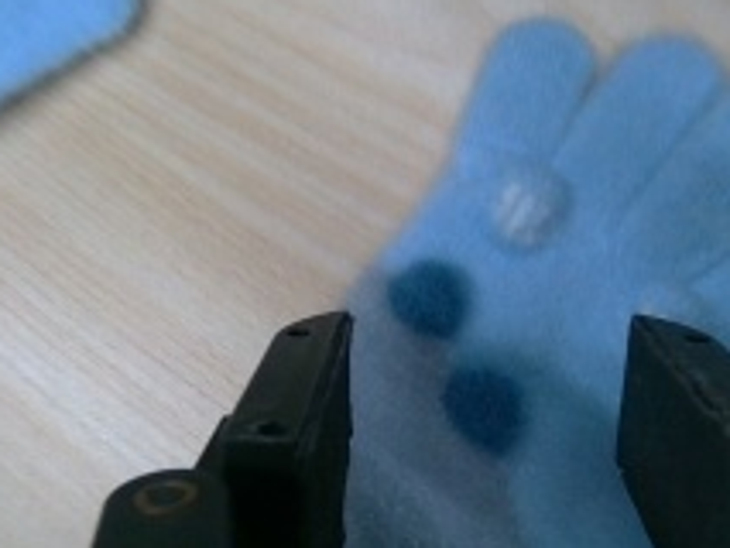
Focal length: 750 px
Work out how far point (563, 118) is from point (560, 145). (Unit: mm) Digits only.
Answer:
5
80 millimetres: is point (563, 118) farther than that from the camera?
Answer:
yes
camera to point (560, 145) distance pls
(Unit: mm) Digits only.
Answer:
122
